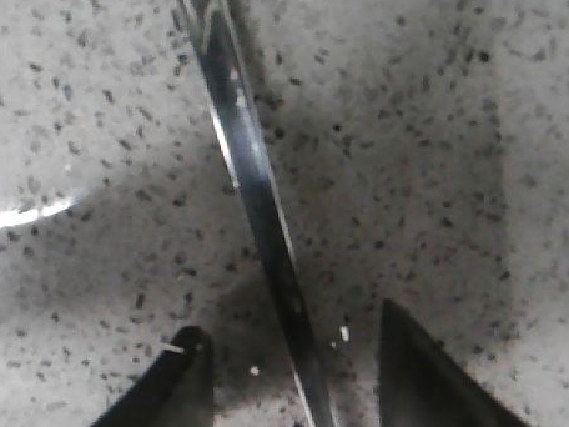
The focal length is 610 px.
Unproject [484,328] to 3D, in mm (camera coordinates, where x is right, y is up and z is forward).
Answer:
(43, -25, 133)

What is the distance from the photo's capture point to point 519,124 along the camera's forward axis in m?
0.121

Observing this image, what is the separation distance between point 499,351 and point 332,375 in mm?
37

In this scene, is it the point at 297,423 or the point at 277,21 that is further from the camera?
the point at 297,423

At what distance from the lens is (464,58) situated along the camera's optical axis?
4.58 inches

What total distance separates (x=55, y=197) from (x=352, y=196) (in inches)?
2.23

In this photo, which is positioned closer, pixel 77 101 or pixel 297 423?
pixel 77 101

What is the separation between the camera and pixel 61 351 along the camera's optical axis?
12.5 centimetres

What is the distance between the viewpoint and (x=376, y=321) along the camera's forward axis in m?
0.130

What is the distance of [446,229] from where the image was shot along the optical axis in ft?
0.413

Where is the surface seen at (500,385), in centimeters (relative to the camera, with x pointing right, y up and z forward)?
(4.8, -3.8, 13.8)

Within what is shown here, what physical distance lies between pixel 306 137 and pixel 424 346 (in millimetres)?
44

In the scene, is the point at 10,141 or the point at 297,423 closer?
the point at 10,141

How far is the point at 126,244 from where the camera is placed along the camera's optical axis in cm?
12.0

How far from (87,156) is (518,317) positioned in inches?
3.74

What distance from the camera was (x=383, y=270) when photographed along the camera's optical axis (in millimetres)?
127

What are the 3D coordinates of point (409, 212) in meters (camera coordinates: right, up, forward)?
(0.025, 0.000, 0.124)

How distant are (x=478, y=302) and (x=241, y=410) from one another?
0.055 metres

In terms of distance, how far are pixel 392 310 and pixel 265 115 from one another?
0.048m

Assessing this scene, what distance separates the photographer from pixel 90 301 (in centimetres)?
12.2

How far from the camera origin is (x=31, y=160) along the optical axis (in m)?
0.114
